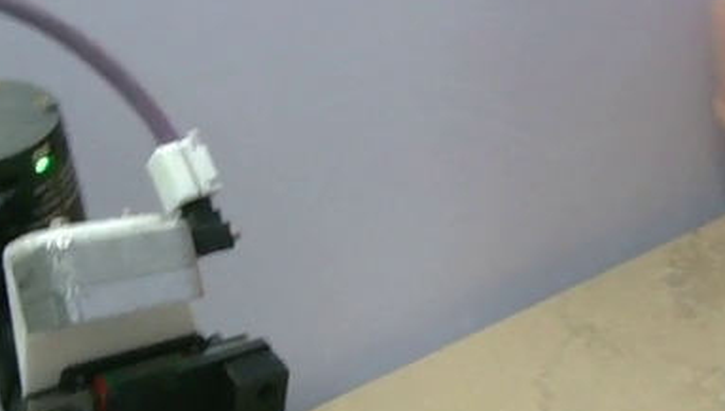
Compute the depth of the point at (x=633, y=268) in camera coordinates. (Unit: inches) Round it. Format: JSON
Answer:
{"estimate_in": 31}
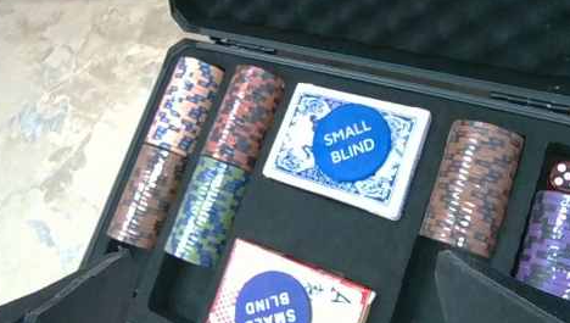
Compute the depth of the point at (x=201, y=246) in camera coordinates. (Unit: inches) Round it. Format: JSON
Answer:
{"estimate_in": 13}
